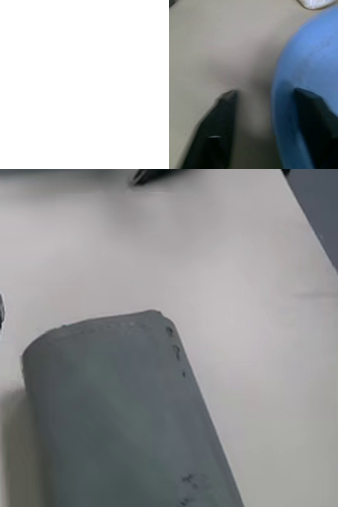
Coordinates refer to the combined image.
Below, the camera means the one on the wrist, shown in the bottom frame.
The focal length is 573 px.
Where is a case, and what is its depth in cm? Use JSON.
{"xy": [136, 465], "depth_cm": 16.7}
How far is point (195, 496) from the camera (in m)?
0.160
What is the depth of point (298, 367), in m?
0.231
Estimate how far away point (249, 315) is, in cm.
24.9
